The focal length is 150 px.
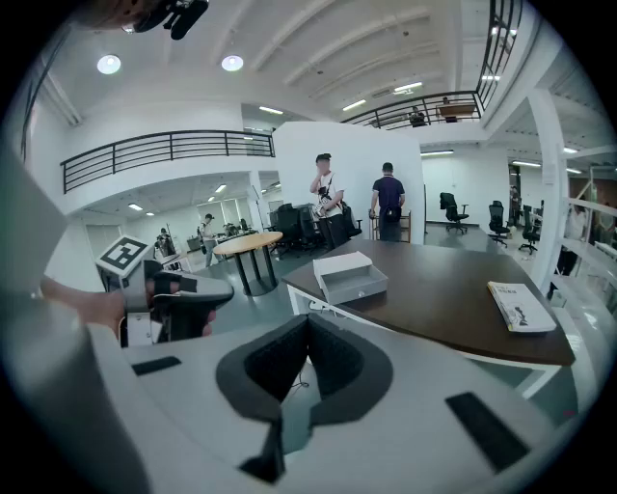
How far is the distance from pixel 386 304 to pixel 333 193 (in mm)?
1629

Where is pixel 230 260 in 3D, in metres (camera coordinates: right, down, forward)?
(-2.194, 0.402, 3.774)

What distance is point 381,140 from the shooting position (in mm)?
2437

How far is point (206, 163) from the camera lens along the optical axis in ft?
10.356

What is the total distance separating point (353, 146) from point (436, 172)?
317.8cm

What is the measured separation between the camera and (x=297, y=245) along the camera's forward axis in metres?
3.670

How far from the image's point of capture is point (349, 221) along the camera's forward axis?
3.246 m

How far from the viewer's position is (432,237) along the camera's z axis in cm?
314.4

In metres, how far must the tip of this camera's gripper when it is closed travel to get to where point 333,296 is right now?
0.417

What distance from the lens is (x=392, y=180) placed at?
208.7 cm

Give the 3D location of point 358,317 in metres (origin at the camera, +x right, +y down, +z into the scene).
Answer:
(0.166, 0.247, 0.455)

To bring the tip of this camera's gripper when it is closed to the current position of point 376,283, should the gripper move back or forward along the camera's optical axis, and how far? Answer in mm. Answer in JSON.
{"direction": "forward", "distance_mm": 404}

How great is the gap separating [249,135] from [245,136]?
136 millimetres

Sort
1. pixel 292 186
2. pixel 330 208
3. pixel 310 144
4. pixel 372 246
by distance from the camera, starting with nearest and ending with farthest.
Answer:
pixel 372 246 < pixel 330 208 < pixel 310 144 < pixel 292 186

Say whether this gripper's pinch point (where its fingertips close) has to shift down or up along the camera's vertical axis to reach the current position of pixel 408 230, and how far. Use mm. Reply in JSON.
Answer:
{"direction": "up", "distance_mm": 359}

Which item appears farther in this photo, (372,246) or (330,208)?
(330,208)

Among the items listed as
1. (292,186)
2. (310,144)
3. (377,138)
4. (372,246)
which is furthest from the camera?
(292,186)

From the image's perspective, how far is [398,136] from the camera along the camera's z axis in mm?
2244

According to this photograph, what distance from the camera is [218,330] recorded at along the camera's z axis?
4.605ft

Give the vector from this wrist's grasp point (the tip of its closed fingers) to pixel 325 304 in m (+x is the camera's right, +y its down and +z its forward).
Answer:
(0.071, 0.183, 0.453)

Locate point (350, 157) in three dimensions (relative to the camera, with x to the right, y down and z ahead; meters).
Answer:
(0.911, -1.955, 2.891)

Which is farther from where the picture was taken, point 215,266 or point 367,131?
point 215,266

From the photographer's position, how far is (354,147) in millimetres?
2771

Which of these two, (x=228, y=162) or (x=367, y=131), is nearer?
(x=367, y=131)

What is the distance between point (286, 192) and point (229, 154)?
6.777 ft

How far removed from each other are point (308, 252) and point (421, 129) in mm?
4581

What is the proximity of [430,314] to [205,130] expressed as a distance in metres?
5.327
